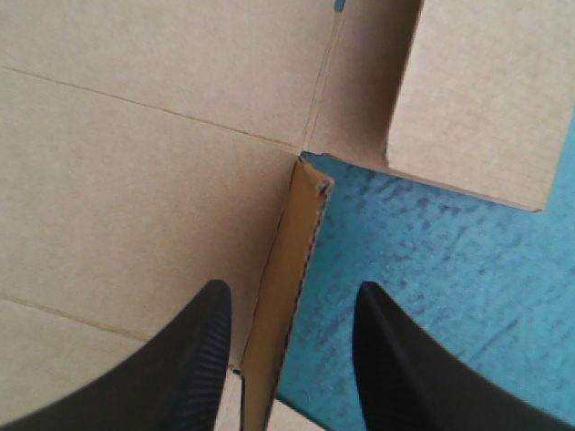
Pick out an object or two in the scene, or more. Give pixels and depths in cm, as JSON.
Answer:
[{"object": "base panel", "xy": [134, 161], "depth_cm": 19.1}]

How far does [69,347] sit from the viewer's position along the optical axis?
201mm

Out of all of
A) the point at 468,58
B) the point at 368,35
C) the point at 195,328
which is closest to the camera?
the point at 195,328

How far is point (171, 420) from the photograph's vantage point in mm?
67

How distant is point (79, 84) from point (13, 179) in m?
0.050

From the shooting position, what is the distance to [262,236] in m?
0.193

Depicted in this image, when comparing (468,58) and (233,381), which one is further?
(233,381)

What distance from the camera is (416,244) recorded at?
19.1 centimetres

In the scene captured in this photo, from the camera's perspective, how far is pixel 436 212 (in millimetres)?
190

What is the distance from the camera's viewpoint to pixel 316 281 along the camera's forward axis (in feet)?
0.638

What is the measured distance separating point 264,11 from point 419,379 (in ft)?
0.510

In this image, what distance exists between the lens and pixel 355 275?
0.194 m

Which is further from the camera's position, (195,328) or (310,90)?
(310,90)

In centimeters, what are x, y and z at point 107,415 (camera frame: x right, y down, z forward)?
(-2.5, 2.7, 6.3)

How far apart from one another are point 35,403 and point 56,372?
1.8cm

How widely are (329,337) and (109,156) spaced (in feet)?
0.399

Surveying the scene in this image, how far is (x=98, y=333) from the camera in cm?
20.0

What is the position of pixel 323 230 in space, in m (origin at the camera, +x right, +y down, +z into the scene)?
(0.016, 0.006, 0.192)
